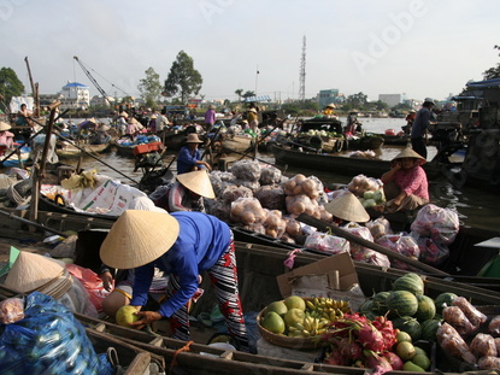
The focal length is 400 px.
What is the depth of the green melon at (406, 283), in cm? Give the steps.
Edge pixels: (392, 283), (424, 290)
Real size ~ 25.8 cm
Apparent size = sqrt((424 - 392)**2 + (290 - 283)**2) = 33 px
Depth = focal length * real size / apparent size = 400 * 25.8 / 33 = 312.7 cm
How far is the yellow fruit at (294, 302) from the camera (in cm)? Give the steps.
Edge pixels: (283, 301), (305, 304)
Real size ~ 16.6 cm
Apparent size = sqrt((305 - 283)**2 + (304 - 301)**2) = 22 px
Depth = focal length * real size / apparent size = 400 * 16.6 / 22 = 301.8 cm
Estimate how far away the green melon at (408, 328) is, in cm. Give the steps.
Edge pixels: (394, 319), (420, 338)
Real size ~ 21.7 cm
Apparent size = sqrt((420 - 394)**2 + (338 - 319)**2) = 32 px
Depth = focal length * real size / apparent size = 400 * 21.7 / 32 = 271.2 cm
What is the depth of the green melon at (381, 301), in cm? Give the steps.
Edge pixels: (381, 291), (381, 314)
Real size ~ 16.6 cm
Apparent size = 314 - 291 = 23 px
Depth = focal length * real size / apparent size = 400 * 16.6 / 23 = 288.7 cm
